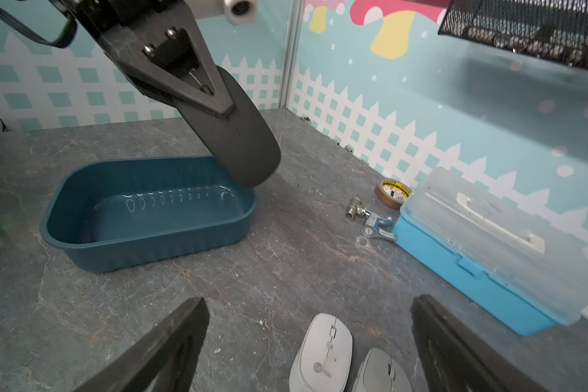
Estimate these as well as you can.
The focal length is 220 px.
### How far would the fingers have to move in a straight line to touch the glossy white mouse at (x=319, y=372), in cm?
around 19.2 centimetres

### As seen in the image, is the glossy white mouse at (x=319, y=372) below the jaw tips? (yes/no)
yes

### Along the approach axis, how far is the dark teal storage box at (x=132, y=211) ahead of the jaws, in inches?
around 9.6 inches

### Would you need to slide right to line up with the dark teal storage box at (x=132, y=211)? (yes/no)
no

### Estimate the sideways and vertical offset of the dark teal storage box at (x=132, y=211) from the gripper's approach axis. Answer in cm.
29.7 centimetres to the left / 10.4 centimetres down

